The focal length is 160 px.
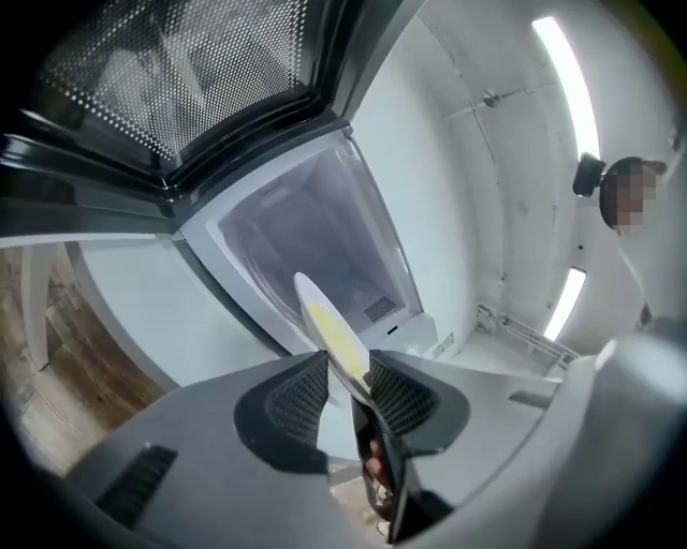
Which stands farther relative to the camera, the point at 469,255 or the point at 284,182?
the point at 469,255

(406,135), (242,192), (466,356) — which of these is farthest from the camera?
(466,356)

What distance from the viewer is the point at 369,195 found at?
20.1 cm

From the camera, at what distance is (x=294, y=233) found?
427 millimetres

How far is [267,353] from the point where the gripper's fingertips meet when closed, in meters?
0.171

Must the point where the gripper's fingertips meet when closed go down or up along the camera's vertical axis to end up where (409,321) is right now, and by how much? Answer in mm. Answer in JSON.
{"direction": "down", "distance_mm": 40}

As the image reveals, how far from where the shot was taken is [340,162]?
0.582 ft

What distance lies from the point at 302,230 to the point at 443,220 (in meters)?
1.898

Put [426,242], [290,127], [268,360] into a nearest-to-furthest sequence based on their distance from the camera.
[290,127] < [268,360] < [426,242]

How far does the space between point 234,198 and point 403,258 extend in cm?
24.8

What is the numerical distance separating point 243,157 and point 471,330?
4.286 meters

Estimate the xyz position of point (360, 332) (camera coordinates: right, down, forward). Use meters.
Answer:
(0.027, 0.109, 0.289)

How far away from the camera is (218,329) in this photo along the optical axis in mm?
149

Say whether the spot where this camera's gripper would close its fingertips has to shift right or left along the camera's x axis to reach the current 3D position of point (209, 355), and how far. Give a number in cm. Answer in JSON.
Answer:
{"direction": "left", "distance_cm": 13.6}

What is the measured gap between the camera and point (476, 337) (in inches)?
116.91

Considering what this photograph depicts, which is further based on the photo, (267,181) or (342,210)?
(342,210)

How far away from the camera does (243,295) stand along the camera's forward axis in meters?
0.185

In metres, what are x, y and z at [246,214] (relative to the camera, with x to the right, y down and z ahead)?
(-0.224, -0.134, 0.321)

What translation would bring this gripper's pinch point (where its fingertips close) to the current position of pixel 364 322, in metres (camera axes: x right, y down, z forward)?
(0.028, 0.040, 0.197)

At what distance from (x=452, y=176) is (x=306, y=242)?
2.117 meters

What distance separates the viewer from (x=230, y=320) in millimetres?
180

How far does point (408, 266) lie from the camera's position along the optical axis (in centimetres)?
25.8

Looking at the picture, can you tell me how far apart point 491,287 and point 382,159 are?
2739 mm

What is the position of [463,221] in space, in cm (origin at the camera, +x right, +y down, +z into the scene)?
(157.8, -71.2, 184.7)

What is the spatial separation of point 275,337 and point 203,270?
0.133 metres

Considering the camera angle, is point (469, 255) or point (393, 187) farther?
point (469, 255)

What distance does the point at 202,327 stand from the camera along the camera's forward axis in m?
0.128
